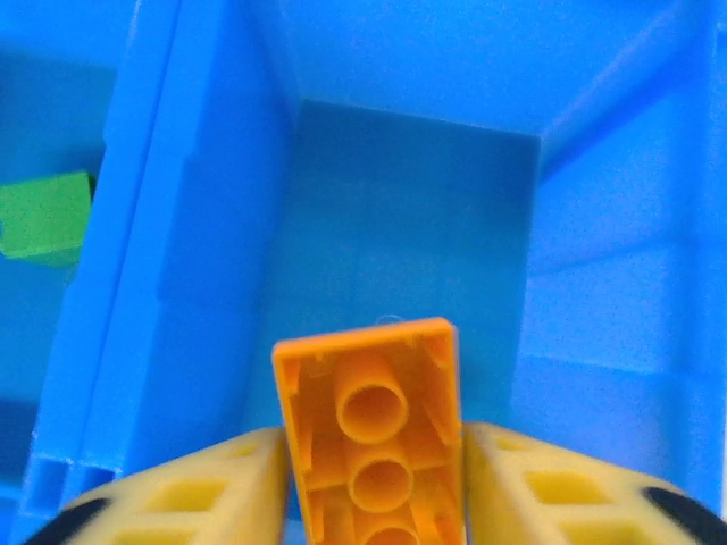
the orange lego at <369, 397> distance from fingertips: 0.018 metres
